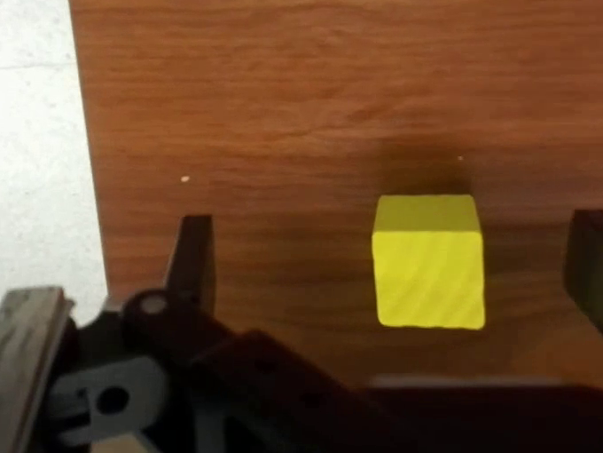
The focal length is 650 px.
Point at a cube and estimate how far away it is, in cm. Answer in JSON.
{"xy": [430, 277], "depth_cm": 18.0}
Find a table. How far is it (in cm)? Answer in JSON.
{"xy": [436, 26], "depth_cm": 19.9}
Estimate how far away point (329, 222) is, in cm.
21.9
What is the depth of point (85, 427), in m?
0.113
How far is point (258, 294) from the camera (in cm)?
23.2
